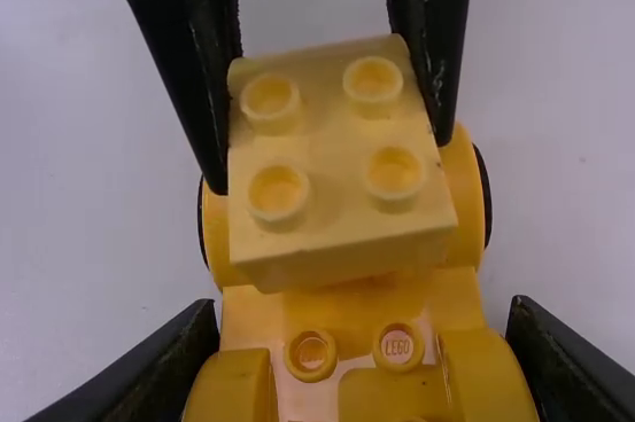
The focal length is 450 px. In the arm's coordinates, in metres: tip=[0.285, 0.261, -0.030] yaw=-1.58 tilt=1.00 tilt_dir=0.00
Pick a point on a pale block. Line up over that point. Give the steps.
Pale block: pixel (338, 155)
Where the gripper would land: (365, 323)
Offset right in the picture ≈ -0.004 m
Offset up in the picture ≈ 0.019 m
Picture right, in the arm's axes = (cos(yaw), sin(yaw)) = (cos(-1.58), sin(-1.58)) = (-0.009, -1.000)
Picture up, in the arm's axes = (-sin(yaw), cos(yaw)) = (1.000, -0.009)
Move = offset right × picture right + offset up × picture up = -0.004 × (-0.009, -1.000) + 0.019 × (1.000, -0.009) = (0.019, 0.004) m
Goal = tip + move = (0.285, 0.261) + (0.019, 0.004) = (0.304, 0.265) m
Distance to move = √(0.019² + 0.004²) = 0.019 m
Lined up to begin with (within 0.02 m)? 0.019 < 0.02, so yes
